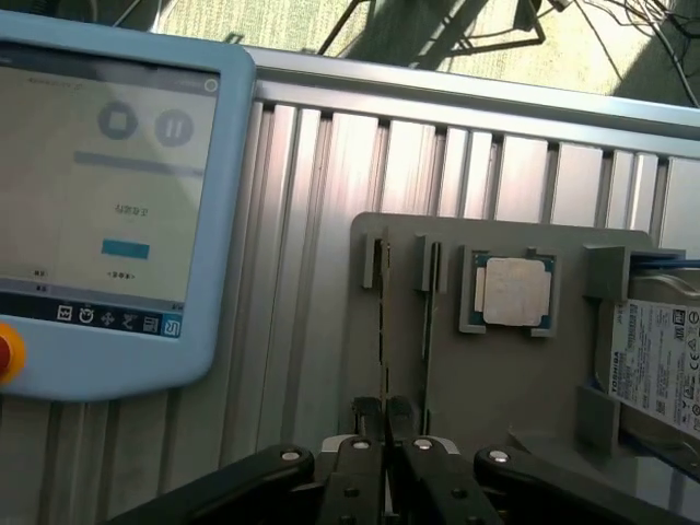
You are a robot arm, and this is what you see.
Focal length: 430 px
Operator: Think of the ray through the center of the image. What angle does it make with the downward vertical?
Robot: 2 deg
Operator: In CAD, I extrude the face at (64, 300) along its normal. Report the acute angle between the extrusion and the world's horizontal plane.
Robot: 85 deg
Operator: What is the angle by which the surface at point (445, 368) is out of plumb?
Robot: 89 deg
